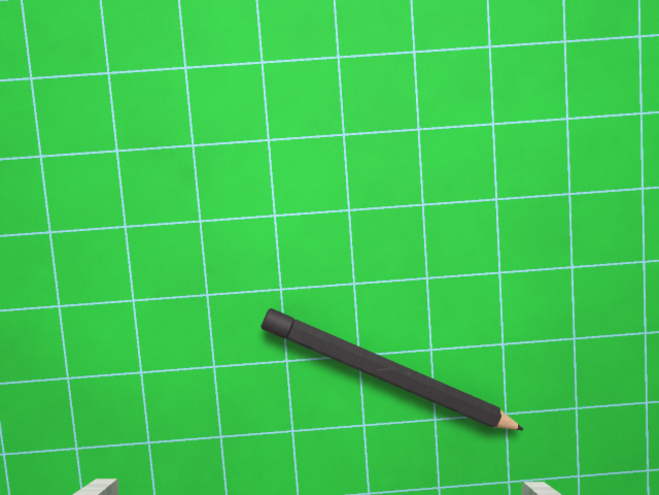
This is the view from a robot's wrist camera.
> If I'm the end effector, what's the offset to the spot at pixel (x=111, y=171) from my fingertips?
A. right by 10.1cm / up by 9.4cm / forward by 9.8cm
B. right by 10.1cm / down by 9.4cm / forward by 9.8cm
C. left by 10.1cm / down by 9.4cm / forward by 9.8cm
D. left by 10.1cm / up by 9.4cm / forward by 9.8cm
D.
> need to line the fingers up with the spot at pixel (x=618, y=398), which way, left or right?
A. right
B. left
A.
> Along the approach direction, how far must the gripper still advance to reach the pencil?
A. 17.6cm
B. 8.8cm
B.
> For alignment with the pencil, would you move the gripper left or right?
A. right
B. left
A.
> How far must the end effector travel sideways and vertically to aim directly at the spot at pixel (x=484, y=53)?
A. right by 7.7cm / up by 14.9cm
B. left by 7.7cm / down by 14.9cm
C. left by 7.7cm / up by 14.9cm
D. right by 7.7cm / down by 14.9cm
A.
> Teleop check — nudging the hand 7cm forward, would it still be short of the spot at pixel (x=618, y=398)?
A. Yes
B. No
A.
